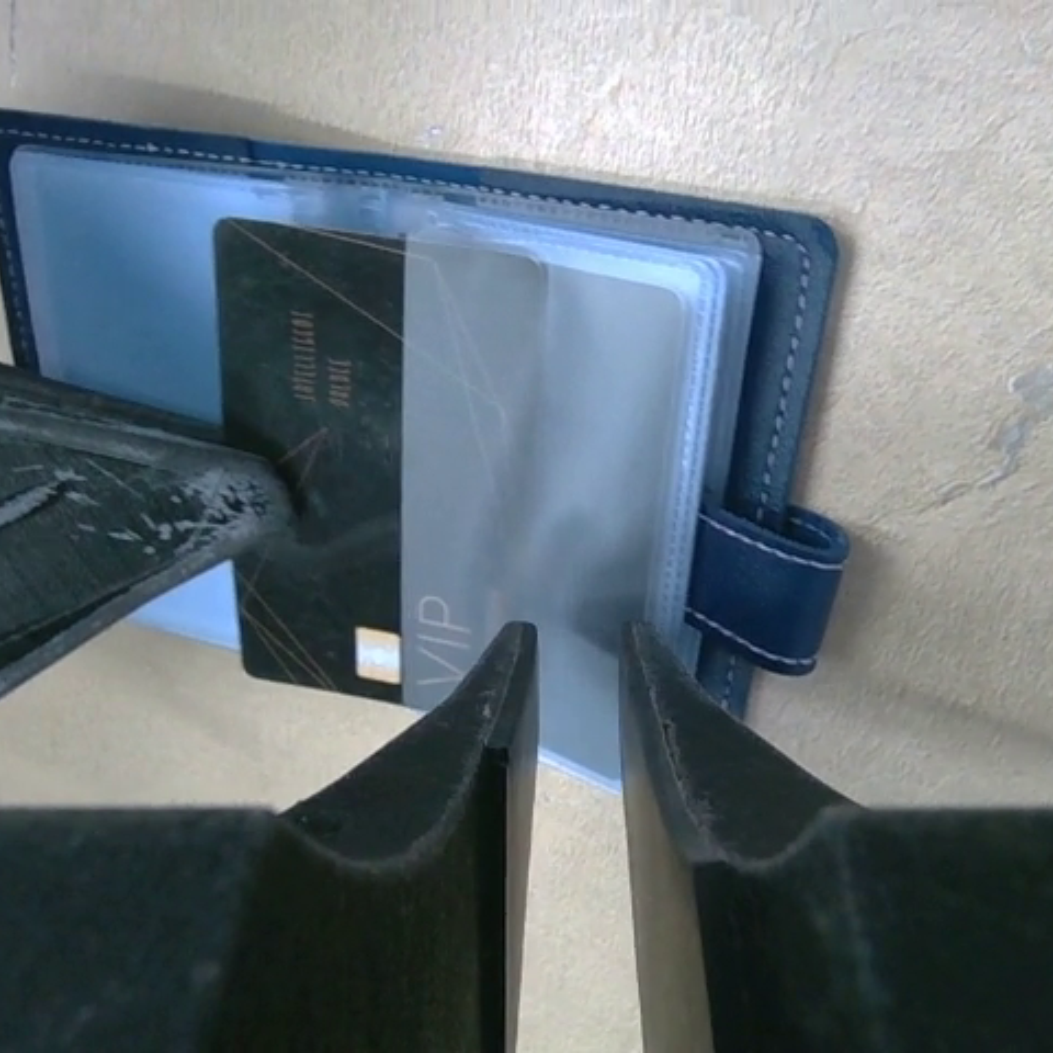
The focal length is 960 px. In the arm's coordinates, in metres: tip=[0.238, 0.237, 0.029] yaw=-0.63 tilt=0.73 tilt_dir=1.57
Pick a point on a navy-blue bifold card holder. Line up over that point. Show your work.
Navy-blue bifold card holder: pixel (507, 349)
Where the gripper would land: (596, 623)
Gap right in the picture ≈ -0.014 m
Gap up in the picture ≈ 0.043 m
Picture right, in the arm's axes = (cos(yaw), sin(yaw)) = (cos(-0.63), sin(-0.63)) = (0.808, -0.589)
Picture up, in the arm's axes = (-sin(yaw), cos(yaw)) = (0.589, 0.808)
Move = gap right × picture right + gap up × picture up = -0.014 × (0.808, -0.589) + 0.043 × (0.589, 0.808) = (0.014, 0.043) m
Target = tip + move = (0.238, 0.237) + (0.014, 0.043) = (0.252, 0.280) m
Length of the move = √(0.014² + 0.043²) = 0.045 m
Lined up before moving (within 0.02 m)? 0.045 ≥ 0.02, so no
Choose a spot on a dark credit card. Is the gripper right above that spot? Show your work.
Dark credit card: pixel (312, 284)
Where the gripper would land: (596, 623)
Gap right in the picture ≈ -0.048 m
Gap up in the picture ≈ 0.053 m
Picture right, in the arm's axes = (cos(yaw), sin(yaw)) = (cos(-0.63), sin(-0.63)) = (0.808, -0.589)
Picture up, in the arm's axes = (-sin(yaw), cos(yaw)) = (0.589, 0.808)
Move = gap right × picture right + gap up × picture up = -0.048 × (0.808, -0.589) + 0.053 × (0.589, 0.808) = (-0.008, 0.071) m
Target = tip + move = (0.238, 0.237) + (-0.008, 0.071) = (0.230, 0.308) m
Length of the move = √((-0.008)² + 0.071²) = 0.071 m
Lined up (within 0.02 m)? 0.071 ≥ 0.02, so no
